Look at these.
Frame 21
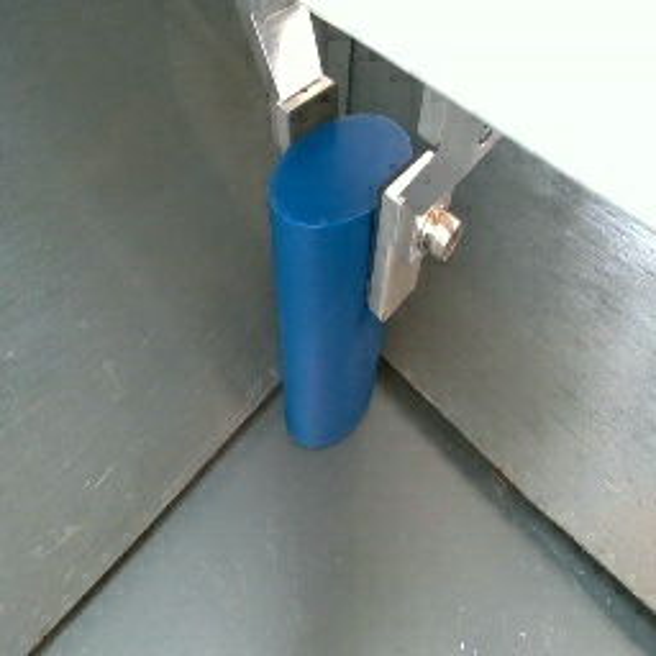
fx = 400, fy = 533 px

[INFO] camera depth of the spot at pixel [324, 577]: 16.3 centimeters
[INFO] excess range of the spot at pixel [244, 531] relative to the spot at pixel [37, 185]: 3.0 centimeters
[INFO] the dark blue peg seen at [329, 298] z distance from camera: 13.3 centimeters
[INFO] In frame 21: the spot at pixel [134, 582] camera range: 15.8 centimeters
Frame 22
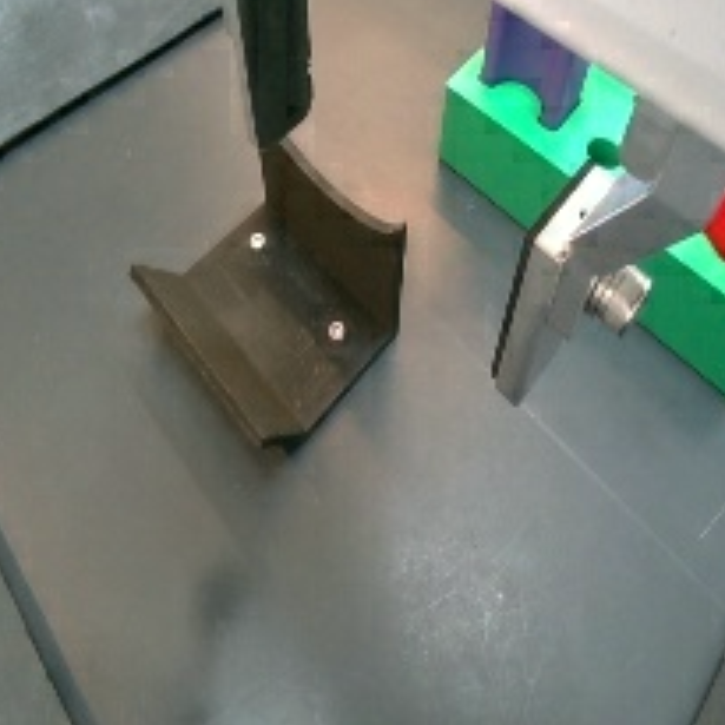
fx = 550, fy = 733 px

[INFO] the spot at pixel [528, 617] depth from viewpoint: 27.9 centimeters
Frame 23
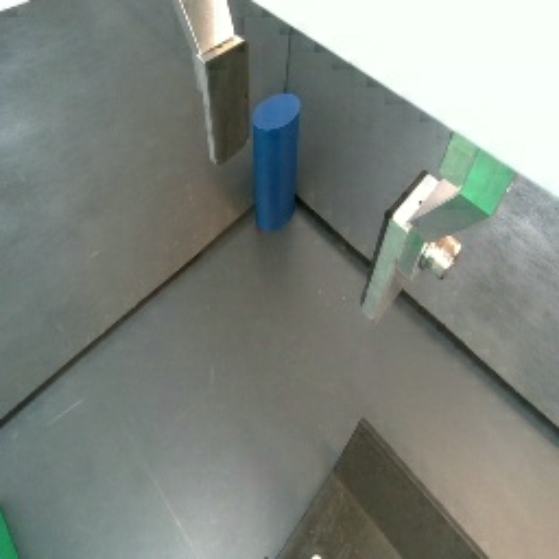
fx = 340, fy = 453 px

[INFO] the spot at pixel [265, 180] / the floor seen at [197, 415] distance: 17.9 centimeters
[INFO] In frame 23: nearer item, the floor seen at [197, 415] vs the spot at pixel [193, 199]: The floor seen at [197, 415]
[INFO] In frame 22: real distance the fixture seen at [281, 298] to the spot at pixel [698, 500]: 25.6 centimeters
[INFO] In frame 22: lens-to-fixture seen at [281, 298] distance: 35.0 centimeters
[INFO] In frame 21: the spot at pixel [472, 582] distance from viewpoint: 16.4 centimeters
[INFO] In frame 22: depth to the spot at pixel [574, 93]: 34.4 centimeters
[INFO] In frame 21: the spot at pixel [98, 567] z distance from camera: 15.1 centimeters
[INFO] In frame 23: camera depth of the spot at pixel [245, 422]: 28.7 centimeters
